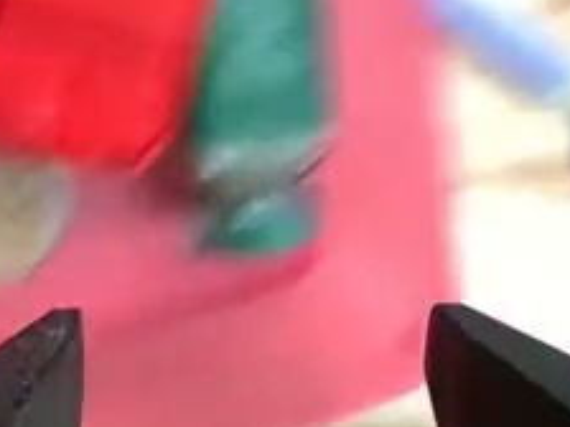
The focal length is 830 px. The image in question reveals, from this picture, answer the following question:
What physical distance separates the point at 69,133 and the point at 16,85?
1.5 centimetres

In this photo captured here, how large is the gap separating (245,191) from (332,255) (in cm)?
7.7

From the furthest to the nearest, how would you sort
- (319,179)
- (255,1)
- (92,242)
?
(319,179) > (92,242) > (255,1)

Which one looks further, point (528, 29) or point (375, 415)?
point (375, 415)

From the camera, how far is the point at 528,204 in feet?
1.09

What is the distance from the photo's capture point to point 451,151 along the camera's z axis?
30.9cm

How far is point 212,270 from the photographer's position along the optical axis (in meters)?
0.28

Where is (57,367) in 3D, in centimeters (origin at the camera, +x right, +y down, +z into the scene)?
(-2.4, 1.6, 8.6)

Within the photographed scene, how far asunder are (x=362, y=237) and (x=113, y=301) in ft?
0.31

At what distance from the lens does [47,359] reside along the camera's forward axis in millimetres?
85

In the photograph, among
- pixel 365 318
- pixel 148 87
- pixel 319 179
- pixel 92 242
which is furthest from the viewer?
pixel 365 318

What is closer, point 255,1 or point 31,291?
point 255,1

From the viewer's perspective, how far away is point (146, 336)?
0.919ft

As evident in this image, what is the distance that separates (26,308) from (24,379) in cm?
19.0

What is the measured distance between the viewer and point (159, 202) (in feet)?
0.88

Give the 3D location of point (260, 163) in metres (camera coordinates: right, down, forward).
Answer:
(-0.007, -0.014, 0.229)

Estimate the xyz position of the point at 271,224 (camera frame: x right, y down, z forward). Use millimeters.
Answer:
(-5, 3, 238)

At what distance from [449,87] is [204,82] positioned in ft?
0.38

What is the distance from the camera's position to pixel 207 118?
219 millimetres

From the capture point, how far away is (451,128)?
1.005 feet

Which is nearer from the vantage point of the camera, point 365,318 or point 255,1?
point 255,1

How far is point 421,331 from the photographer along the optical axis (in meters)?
0.33

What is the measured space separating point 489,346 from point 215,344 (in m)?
0.21
